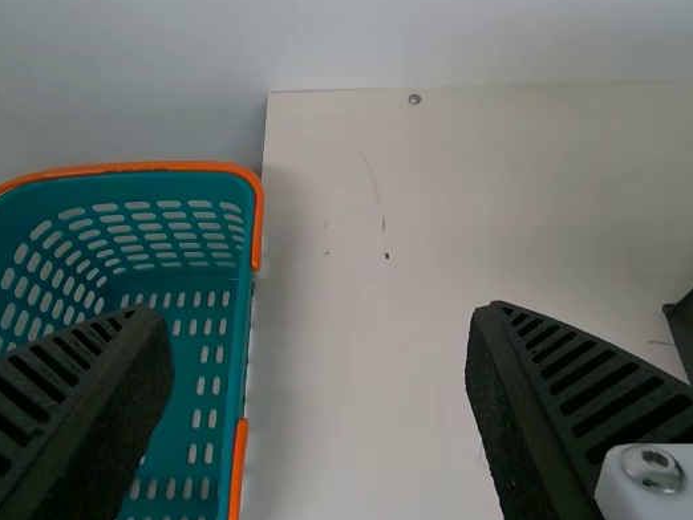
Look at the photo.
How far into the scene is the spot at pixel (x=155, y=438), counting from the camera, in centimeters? 56 cm
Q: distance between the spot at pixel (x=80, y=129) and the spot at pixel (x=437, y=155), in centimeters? 45 cm
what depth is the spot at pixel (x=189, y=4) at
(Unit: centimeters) 51 cm
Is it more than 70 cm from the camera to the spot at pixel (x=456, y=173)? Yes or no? no
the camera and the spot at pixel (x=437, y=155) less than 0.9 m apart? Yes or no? yes
